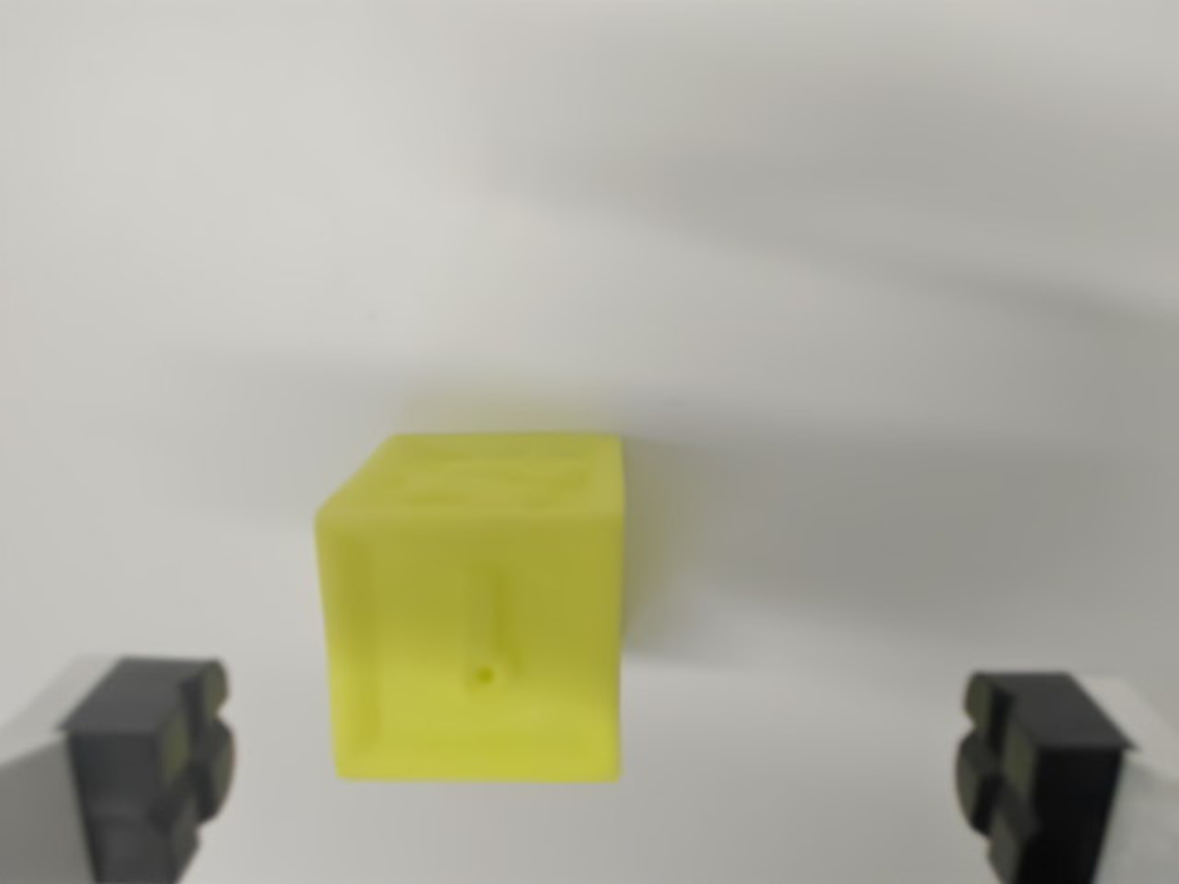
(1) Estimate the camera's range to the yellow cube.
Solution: 169 mm
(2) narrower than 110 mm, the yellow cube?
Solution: yes
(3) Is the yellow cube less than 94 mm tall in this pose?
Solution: yes
